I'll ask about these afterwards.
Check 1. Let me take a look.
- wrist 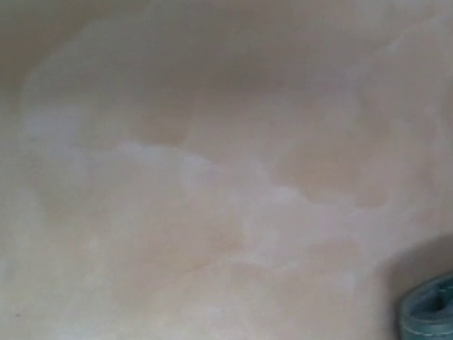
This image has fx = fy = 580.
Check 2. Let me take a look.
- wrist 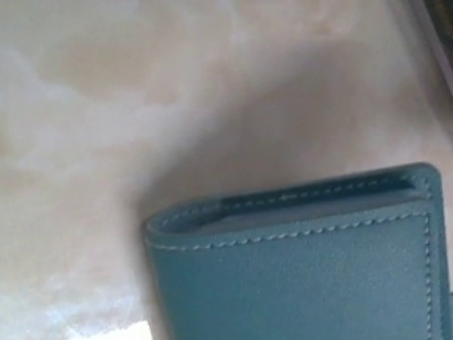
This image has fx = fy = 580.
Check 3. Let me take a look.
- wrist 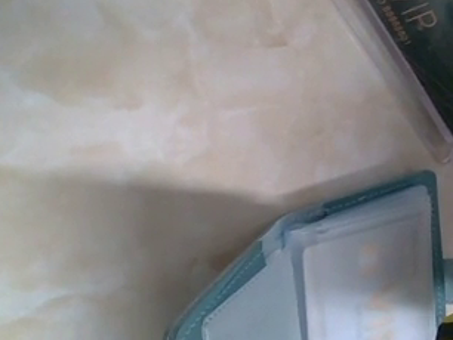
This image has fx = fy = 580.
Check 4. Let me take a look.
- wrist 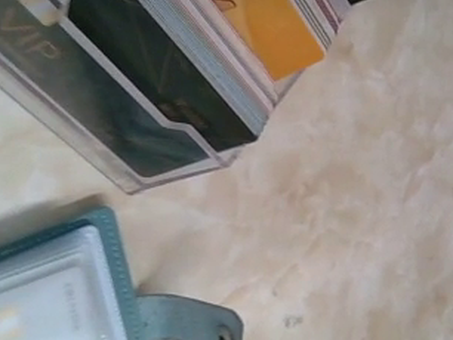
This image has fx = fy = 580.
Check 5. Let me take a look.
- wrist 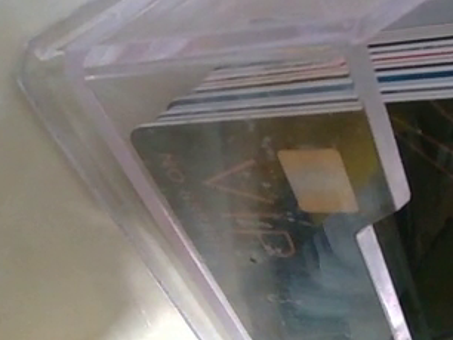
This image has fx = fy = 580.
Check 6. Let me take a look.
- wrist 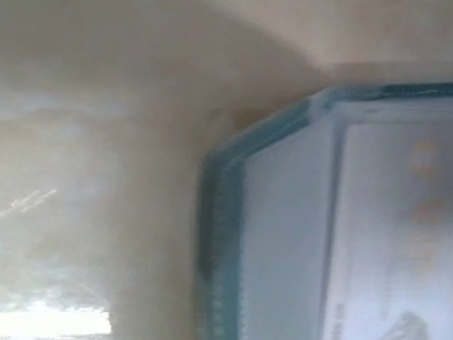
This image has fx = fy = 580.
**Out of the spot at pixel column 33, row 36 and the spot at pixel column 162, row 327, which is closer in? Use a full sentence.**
Of the spot at pixel column 33, row 36 and the spot at pixel column 162, row 327, the shallower in depth is the spot at pixel column 33, row 36.

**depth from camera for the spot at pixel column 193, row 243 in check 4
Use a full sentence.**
The camera is separated from the spot at pixel column 193, row 243 in check 4 by 26.4 centimetres.

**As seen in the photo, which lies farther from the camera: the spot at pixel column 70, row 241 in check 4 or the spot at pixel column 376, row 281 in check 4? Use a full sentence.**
Of the spot at pixel column 70, row 241 in check 4 and the spot at pixel column 376, row 281 in check 4, the one with the larger depth is the spot at pixel column 376, row 281 in check 4.

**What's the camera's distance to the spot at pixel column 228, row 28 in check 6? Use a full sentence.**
The z-distance from the camera to the spot at pixel column 228, row 28 in check 6 is 15.6 centimetres.

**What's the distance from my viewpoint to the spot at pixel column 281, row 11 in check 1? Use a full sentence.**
The camera's distance to the spot at pixel column 281, row 11 in check 1 comes out to 13.3 centimetres.

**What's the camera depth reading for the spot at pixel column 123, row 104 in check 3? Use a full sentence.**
The spot at pixel column 123, row 104 in check 3 appears at a camera distance of 17.3 centimetres.

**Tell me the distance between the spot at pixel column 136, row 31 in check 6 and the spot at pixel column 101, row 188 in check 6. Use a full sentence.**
distance from the spot at pixel column 136, row 31 in check 6 to the spot at pixel column 101, row 188 in check 6 is roughly 4.1 centimetres

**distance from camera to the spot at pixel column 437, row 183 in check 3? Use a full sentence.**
The spot at pixel column 437, row 183 in check 3 sits 24.2 centimetres from the camera.

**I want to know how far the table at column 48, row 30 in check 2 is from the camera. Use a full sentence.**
The estimated depth of the table at column 48, row 30 in check 2 from the camera is 13.1 centimetres.

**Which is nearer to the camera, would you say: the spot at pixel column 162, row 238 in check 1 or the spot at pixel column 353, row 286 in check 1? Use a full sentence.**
Looking at the spot at pixel column 162, row 238 in check 1 and the spot at pixel column 353, row 286 in check 1, the camera sits closer to the spot at pixel column 162, row 238 in check 1.

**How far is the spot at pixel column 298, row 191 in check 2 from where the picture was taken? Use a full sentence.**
From the lens, the spot at pixel column 298, row 191 in check 2 is about 15.5 centimetres away.

